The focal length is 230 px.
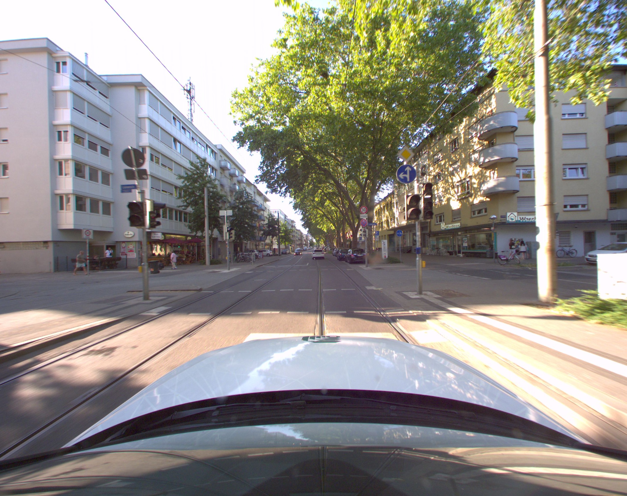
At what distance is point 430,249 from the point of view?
3248cm

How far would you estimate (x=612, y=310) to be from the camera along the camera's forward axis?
3967 mm

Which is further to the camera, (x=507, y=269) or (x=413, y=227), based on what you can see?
(x=413, y=227)

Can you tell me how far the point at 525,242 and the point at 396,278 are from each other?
15.2 metres

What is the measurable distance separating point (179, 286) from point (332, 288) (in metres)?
6.40

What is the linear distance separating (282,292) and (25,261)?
942 inches

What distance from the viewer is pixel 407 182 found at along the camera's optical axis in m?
7.12

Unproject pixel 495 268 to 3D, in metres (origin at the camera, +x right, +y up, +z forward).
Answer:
(10.83, -1.31, 14.35)

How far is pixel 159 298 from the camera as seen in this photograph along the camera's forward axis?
308 inches

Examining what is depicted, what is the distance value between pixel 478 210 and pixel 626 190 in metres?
11.3

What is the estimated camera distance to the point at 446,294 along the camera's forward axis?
23.5 feet

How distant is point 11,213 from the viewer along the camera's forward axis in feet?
59.4

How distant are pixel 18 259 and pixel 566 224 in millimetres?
45670

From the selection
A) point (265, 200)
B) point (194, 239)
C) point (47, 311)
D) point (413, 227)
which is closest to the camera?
point (47, 311)

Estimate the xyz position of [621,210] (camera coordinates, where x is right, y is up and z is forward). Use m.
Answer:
(25.85, 3.04, 20.01)

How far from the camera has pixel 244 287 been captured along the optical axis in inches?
385

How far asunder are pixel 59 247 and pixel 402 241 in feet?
149

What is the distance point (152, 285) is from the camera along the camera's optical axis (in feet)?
35.9

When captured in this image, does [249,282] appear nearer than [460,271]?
Yes

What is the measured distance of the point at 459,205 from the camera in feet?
87.8

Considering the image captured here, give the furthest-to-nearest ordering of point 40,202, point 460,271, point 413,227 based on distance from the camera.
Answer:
point 413,227 > point 40,202 > point 460,271

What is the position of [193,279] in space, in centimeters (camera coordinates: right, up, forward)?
(-698, -181, 1314)

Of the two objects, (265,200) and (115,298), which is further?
(265,200)
